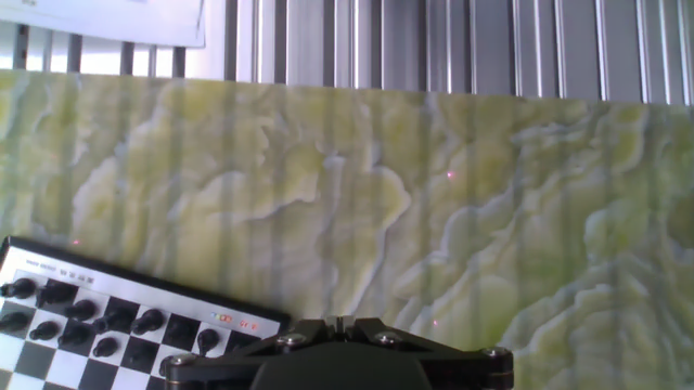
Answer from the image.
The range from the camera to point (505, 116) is 39.7 centimeters.
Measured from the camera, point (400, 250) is 37.6 centimeters away.
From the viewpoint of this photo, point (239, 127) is 37.4 centimeters away.
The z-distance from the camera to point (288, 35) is 38.8 centimeters.
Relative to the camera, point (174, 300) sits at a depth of 34.2 centimeters.
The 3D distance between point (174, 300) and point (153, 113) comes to 13.9 centimeters.
